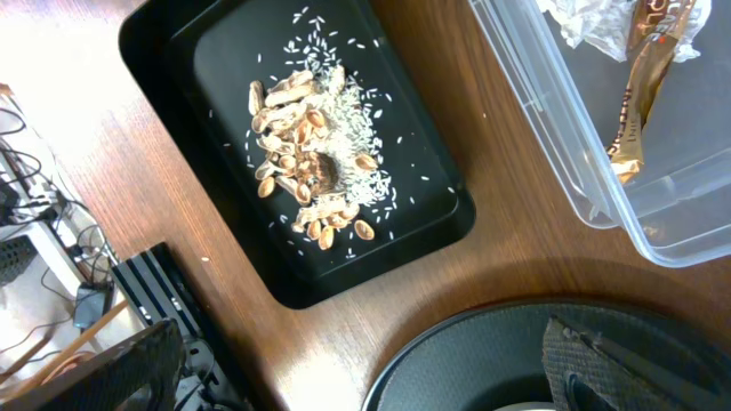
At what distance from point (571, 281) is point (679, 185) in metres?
0.109

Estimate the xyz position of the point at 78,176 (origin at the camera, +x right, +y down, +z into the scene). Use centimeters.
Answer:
(-29.0, -3.0, 36.9)

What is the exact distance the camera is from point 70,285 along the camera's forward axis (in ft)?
4.907

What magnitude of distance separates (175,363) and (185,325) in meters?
0.318

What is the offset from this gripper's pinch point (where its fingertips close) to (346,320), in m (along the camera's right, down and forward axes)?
(-0.018, 0.079, 0.269)

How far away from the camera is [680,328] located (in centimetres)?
30.9

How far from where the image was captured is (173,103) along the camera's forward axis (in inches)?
12.48

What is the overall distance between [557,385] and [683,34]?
25.7 centimetres

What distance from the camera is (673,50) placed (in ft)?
0.773

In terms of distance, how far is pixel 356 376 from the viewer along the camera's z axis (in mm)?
380

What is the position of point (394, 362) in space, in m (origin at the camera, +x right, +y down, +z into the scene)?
(0.027, 0.150, 0.355)

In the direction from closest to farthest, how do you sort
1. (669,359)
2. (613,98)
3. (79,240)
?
1. (613,98)
2. (669,359)
3. (79,240)

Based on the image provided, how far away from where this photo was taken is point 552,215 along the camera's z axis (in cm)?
30.7

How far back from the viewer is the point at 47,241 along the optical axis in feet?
4.731

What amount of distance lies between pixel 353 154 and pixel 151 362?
248mm

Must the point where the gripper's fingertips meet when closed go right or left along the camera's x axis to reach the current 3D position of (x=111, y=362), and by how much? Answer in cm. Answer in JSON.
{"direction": "left", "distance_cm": 4.8}

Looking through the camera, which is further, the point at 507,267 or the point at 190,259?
the point at 190,259

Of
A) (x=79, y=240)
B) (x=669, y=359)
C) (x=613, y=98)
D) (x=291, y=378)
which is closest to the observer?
(x=613, y=98)

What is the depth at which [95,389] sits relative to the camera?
0.065 metres

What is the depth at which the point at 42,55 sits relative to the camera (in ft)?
1.117

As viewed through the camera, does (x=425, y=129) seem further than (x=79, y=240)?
No

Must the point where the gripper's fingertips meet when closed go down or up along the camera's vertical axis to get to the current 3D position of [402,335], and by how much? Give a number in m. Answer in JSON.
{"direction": "down", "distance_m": 0.092}

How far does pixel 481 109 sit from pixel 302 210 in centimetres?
17.5

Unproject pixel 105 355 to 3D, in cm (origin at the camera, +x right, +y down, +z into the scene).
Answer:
(-5.1, 2.9, 7.1)

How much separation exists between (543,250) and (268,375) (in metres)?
0.305

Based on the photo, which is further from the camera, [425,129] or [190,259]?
[190,259]

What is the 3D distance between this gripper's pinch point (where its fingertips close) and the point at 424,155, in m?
0.230
